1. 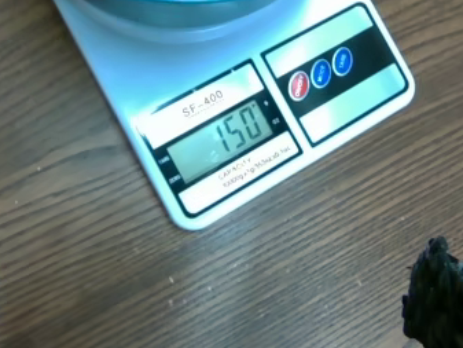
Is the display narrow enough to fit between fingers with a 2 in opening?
Yes.
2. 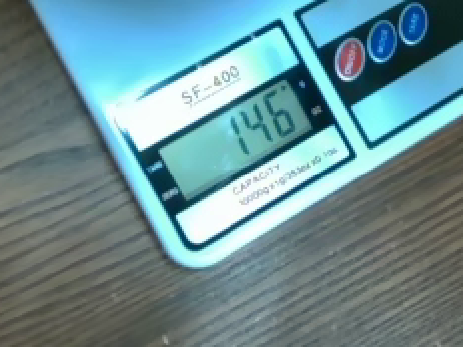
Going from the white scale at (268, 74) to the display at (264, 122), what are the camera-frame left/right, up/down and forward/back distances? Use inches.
Left: 0.1 in, down: 0.7 in and back: 0.1 in.
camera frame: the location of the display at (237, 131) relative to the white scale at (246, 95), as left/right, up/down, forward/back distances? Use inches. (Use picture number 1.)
Left: 0.2 in, down: 0.7 in and back: 0.1 in.
